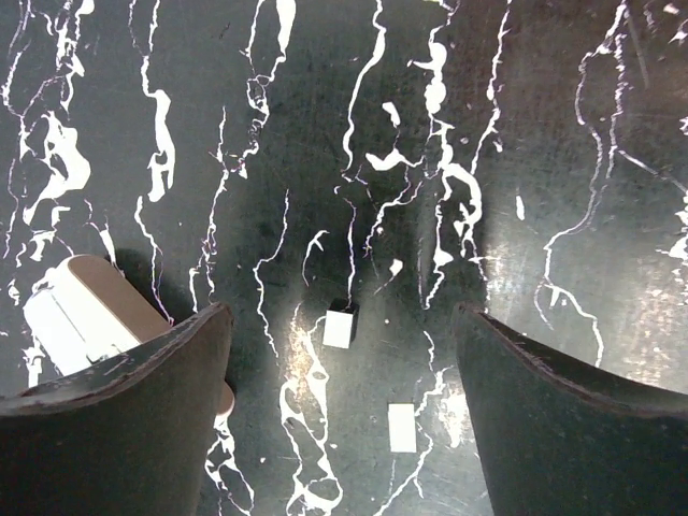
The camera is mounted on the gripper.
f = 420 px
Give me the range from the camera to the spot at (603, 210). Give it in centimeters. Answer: 17.7 centimeters
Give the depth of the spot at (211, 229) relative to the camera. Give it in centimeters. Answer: 20.5 centimeters
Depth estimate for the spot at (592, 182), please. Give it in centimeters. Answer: 17.6 centimeters
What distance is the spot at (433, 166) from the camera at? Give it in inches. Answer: 7.3 inches
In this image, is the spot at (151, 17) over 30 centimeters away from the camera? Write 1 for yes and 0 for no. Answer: 0
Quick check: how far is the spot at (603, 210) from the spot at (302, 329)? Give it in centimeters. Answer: 14.4 centimeters
